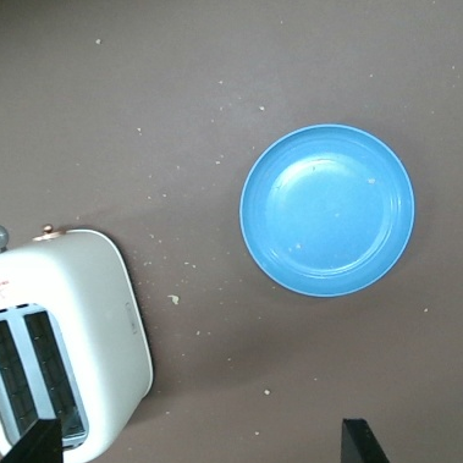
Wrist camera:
Question: In terms of width, is the blue plate near column 329, row 196 smaller than 40 centimetres? Write 1 for yes and 0 for no.
Answer: 1

Question: quick one: does the white toaster move right or left to get to the blue plate near column 329, row 196?
Answer: right

Question: Which direction on screen, down or up, brings the blue plate near column 329, row 196 to the white toaster?
Answer: down

